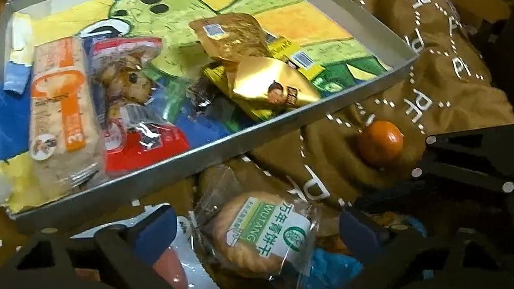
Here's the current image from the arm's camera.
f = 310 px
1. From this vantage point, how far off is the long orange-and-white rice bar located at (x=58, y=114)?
12.7 centimeters.
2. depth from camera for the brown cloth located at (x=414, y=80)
30.5 centimeters.
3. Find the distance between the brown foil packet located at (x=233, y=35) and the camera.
22.4 centimeters.
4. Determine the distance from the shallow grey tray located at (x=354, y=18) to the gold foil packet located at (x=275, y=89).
19.1 centimeters.
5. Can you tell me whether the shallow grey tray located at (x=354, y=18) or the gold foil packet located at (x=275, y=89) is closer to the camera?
The gold foil packet.
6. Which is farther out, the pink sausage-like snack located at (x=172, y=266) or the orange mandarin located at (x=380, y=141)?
The orange mandarin.
